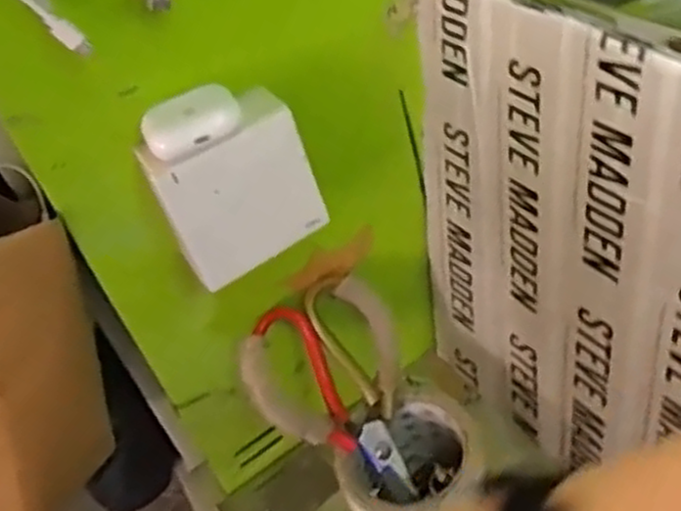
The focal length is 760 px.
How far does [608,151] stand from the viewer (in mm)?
395

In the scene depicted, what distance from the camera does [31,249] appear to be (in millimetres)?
423

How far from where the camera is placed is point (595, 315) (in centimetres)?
46.6

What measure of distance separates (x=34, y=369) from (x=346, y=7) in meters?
0.286

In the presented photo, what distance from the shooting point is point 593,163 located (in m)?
0.408

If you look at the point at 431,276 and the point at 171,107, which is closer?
the point at 171,107

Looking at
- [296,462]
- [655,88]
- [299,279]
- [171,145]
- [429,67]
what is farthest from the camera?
[296,462]

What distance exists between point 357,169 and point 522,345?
0.558 ft

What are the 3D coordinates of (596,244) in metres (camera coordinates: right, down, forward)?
(0.146, -0.008, 0.437)

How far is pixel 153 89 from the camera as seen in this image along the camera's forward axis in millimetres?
431

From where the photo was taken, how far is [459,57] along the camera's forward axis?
47.2 centimetres

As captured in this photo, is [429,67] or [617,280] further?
[429,67]

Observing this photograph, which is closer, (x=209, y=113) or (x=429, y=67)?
(x=209, y=113)

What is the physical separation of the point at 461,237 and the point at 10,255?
0.988 ft

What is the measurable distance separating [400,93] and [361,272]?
5.60 inches

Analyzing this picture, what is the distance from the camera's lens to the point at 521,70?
425 mm

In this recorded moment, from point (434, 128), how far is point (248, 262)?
0.166 metres

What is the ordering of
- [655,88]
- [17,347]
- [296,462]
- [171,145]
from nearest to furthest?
1. [655,88]
2. [171,145]
3. [17,347]
4. [296,462]

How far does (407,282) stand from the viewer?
60.9cm

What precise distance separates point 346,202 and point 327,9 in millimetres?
147

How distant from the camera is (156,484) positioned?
0.678m

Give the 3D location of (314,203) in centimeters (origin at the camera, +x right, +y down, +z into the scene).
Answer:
(-1.6, -3.3, 46.4)

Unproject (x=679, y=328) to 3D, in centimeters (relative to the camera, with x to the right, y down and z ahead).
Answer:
(17.8, 3.6, 40.9)
